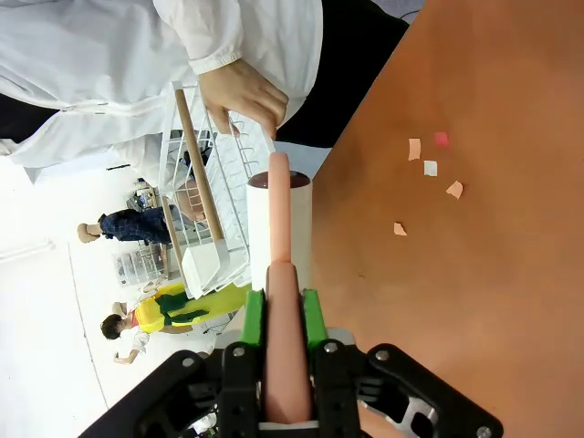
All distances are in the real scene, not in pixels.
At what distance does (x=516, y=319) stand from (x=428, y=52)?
352 millimetres

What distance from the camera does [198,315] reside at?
9.113 ft

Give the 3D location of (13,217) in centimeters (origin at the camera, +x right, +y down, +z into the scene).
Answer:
(-427.4, -11.2, 375.5)

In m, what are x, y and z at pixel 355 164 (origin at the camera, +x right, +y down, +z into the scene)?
(0.107, -0.104, 0.557)

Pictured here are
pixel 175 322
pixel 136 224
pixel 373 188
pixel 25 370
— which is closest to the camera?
pixel 373 188

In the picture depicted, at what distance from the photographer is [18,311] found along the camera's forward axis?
3786mm

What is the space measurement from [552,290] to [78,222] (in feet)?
18.577

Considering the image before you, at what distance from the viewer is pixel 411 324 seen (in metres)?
0.508

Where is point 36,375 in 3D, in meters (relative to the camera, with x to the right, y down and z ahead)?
(-3.918, 2.303, 3.575)

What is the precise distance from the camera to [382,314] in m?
0.575

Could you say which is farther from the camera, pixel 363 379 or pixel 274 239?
pixel 274 239

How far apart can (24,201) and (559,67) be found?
18.131 ft

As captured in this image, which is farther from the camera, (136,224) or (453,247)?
(136,224)

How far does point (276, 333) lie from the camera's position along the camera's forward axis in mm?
129

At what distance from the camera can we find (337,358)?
10.8cm

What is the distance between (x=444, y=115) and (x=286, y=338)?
36.0 centimetres

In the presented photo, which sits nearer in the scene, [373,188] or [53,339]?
[373,188]

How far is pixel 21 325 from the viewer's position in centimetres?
373.9

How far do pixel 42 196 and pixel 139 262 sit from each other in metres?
2.009

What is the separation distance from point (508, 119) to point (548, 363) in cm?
28.6

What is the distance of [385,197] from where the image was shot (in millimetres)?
508

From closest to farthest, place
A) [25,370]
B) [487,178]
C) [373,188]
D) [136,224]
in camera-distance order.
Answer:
[487,178]
[373,188]
[136,224]
[25,370]

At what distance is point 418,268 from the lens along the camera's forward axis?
47.4cm
